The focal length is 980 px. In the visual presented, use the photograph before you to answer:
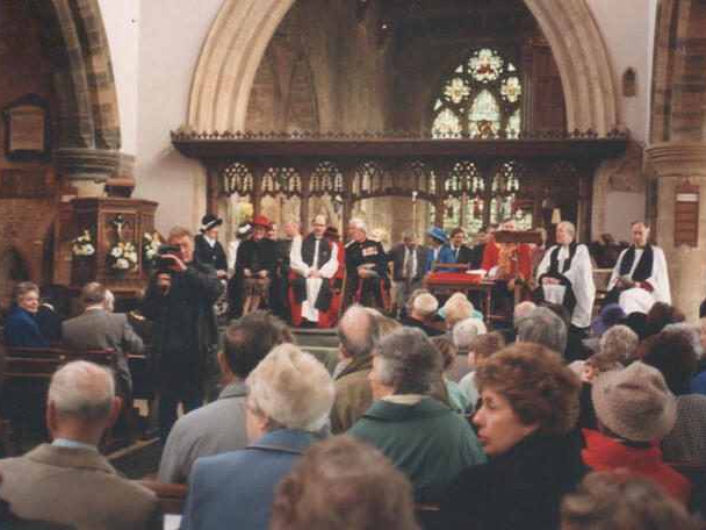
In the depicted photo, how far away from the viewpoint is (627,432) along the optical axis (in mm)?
2706

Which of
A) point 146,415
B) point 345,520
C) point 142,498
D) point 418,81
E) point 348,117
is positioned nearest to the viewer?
point 345,520

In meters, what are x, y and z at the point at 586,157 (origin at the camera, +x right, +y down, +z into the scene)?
(3.14, -1.44, 13.14)

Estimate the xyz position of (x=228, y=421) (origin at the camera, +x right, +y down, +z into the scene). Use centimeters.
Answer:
(-42, 53, 332)

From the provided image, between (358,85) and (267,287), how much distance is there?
47.4 ft

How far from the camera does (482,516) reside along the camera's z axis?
2269mm

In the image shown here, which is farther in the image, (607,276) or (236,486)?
(607,276)

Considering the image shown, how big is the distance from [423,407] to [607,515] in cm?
178

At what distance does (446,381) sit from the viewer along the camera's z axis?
4358mm

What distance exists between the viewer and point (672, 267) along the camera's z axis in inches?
489

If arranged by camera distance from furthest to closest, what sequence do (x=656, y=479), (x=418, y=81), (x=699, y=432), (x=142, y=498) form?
(x=418, y=81) → (x=699, y=432) → (x=656, y=479) → (x=142, y=498)

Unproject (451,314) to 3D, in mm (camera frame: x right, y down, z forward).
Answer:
(656, 330, 6527)

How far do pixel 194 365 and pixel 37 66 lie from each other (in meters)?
9.35

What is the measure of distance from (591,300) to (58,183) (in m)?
8.40

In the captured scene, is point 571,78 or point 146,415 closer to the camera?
point 146,415

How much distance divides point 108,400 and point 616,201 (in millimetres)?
11488

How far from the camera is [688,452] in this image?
378cm

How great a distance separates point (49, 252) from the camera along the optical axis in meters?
14.7

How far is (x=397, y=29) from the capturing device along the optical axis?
91.5ft

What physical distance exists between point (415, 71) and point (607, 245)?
657 inches

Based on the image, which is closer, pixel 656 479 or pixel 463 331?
pixel 656 479

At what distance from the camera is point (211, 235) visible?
11.2 m

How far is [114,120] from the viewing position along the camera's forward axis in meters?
14.1
